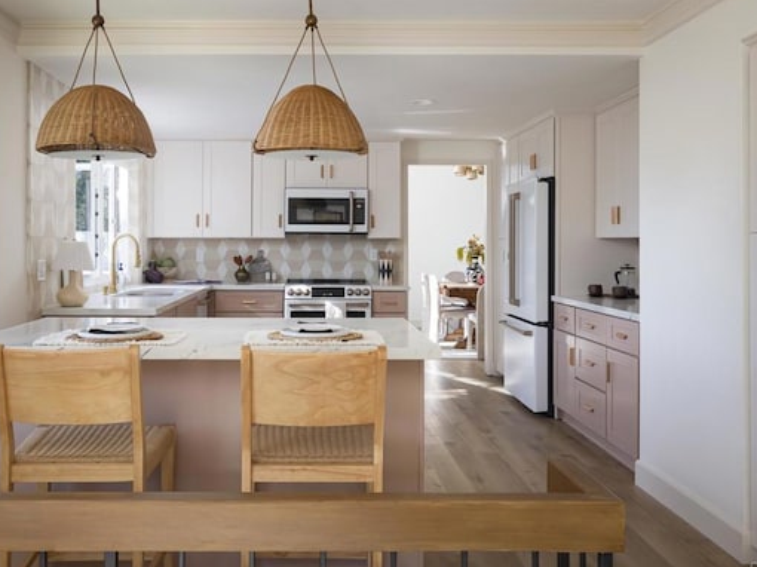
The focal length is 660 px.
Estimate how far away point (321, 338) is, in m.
2.403
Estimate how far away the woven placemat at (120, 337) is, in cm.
235.5
